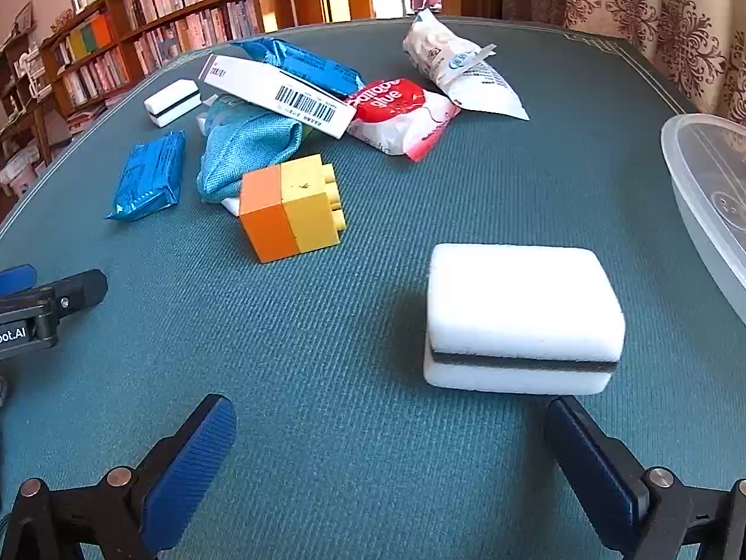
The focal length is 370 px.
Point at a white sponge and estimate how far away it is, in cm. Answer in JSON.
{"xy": [530, 319], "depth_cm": 9.3}
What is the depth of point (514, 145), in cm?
20.7
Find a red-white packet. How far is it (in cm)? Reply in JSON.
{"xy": [400, 118], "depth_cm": 19.4}
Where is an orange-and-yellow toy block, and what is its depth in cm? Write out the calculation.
Position in the image: (299, 192)
Endpoints: (241, 220), (340, 195)
Size in pixels = sqrt((340 - 241)^2 + (220 - 195)^2) = 102 px
Physical size ≈ 4.3 cm
Depth = focal length * physical size / size in pixels = 370 * 4.3 / 102 = 15.6 cm
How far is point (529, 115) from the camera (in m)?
0.232
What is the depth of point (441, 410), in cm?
11.8
